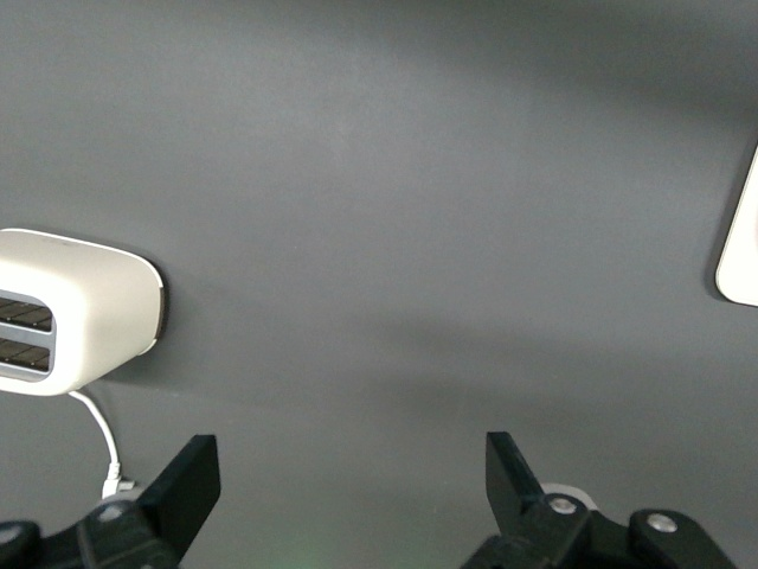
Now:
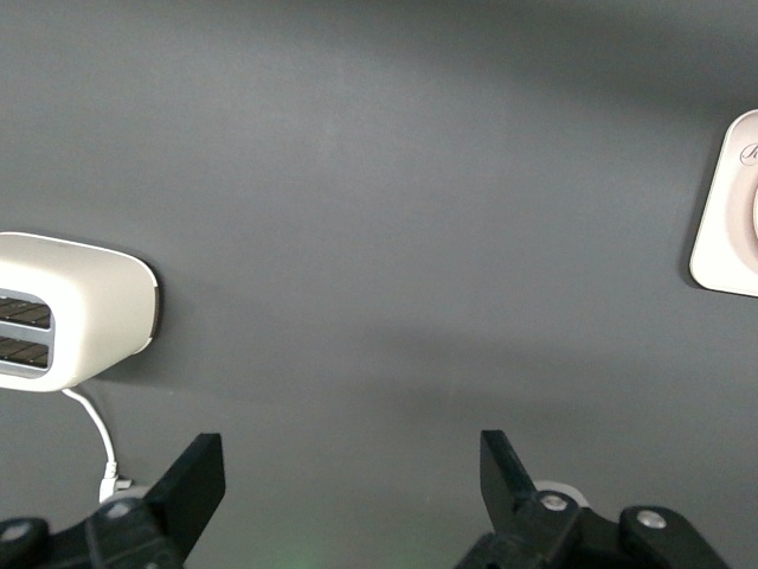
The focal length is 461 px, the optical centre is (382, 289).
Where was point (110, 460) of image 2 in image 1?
[113, 461]
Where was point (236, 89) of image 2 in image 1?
[246, 85]
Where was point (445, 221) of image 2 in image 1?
[460, 225]
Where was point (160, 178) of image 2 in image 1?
[167, 176]
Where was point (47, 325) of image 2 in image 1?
[49, 328]
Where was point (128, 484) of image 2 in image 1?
[131, 485]
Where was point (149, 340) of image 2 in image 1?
[154, 342]
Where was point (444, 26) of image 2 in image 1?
[464, 22]
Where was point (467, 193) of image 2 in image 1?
[483, 197]
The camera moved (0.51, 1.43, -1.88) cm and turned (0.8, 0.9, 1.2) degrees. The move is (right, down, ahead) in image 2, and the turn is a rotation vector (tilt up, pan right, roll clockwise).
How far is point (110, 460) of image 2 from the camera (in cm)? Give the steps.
Same point in image 1: (113, 461)
Lens distortion: small
With the camera's turn undone = (113, 461) rotated by (-0.8, -0.9, -1.2) degrees = (105, 476)
Shift in y = 476 − 460 = 16 px
Pixels from centre = 476 − 289 = 187 px
Depth = (focal length × move down − pixels from centre × move ahead) ÷ shift = (461 × 1.43 − 187 × (-1.88)) ÷ 16 = (659.23 − (-351.56)) ÷ 16 = 1010.79 ÷ 16 = 63.2 cm
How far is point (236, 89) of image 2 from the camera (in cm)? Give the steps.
Same point in image 1: (246, 85)
Lens distortion: small
With the camera's turn undone = (246, 85) rotated by (-0.8, -0.9, -1.2) degrees = (235, 95)
Shift in y = 95 − 89 = 6 px, too small to triangulate
Estimated depth ≈ 55.5 cm
